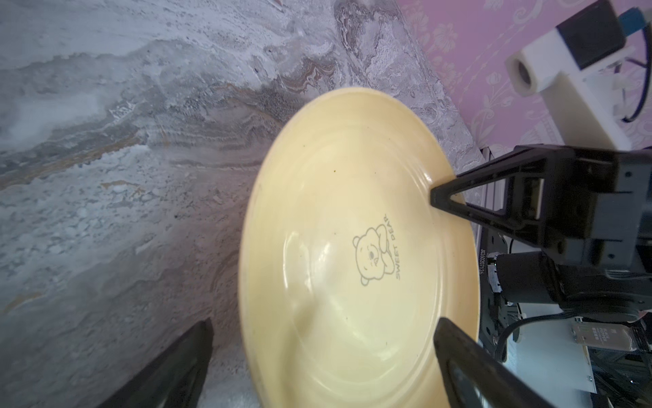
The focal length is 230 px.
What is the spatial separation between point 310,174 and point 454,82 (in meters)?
0.521

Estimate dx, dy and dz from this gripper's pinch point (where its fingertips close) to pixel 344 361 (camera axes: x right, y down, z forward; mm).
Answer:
(13, 36, 38)

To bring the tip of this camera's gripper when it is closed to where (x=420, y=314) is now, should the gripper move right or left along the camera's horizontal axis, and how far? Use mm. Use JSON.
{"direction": "right", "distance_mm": 76}

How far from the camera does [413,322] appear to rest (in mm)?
172

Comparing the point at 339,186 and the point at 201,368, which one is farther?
the point at 339,186

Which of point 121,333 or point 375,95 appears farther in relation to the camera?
point 375,95

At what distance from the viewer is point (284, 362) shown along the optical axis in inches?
4.09

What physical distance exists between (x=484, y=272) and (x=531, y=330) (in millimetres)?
196

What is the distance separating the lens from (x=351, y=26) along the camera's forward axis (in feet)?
0.963

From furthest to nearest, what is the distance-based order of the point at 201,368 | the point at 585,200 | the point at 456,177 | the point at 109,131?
the point at 456,177, the point at 585,200, the point at 109,131, the point at 201,368

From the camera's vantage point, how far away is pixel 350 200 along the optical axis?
0.156 m

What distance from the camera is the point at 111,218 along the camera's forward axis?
108mm

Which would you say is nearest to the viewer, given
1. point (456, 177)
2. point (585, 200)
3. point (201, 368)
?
point (201, 368)

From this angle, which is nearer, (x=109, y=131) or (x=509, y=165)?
(x=109, y=131)

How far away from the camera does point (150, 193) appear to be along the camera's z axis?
0.120 meters

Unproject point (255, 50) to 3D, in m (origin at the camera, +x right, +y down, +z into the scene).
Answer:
(-0.056, -0.115, 0.188)

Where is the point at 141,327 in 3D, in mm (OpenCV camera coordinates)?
(-83, 55, 105)

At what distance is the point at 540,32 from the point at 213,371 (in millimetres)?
624

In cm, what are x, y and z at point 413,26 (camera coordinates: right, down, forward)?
(18.8, -33.8, 47.7)

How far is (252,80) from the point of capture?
17.8 centimetres

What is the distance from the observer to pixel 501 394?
2.44 inches

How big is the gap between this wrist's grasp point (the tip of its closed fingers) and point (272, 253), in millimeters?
40

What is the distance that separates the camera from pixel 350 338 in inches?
5.37

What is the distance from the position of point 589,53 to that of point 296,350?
235mm

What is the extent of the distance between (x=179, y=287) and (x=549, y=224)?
234 mm

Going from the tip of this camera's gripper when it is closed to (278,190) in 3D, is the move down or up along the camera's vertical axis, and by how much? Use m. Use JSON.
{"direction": "up", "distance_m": 0.055}

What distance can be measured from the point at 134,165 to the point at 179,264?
53 millimetres
